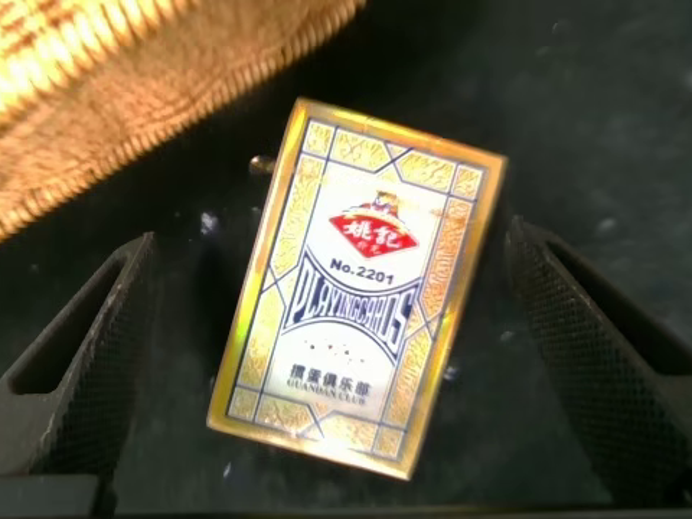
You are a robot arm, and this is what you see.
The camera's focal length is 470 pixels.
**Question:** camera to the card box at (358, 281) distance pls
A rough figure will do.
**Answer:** It's about 5 in away.

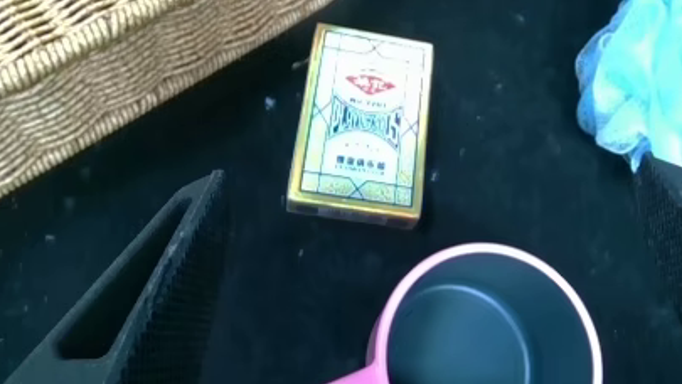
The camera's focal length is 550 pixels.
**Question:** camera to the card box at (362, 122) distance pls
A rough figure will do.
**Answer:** It's about 10 in away.

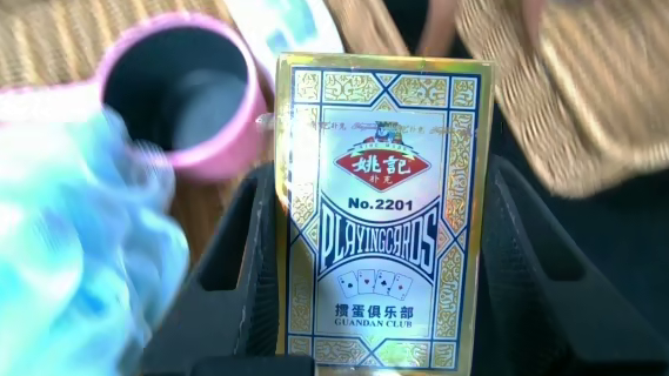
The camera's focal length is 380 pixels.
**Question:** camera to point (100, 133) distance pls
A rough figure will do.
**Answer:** It's about 7 in away.

